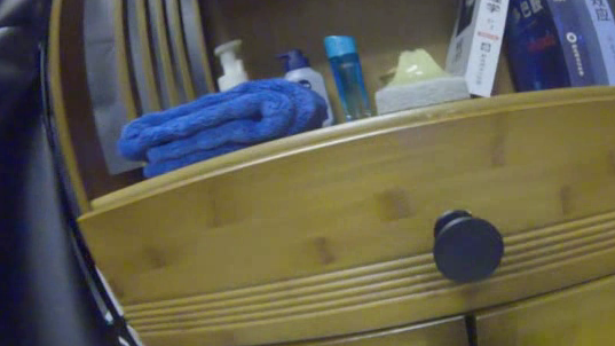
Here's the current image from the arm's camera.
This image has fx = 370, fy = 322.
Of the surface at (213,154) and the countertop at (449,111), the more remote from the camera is the surface at (213,154).
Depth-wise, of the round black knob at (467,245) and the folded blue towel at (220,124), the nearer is the round black knob.
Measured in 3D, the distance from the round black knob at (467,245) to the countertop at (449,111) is 0.091 m.
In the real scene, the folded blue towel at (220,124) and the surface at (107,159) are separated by 0.112 m, point to point.
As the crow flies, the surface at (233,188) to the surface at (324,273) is 0.083 m.
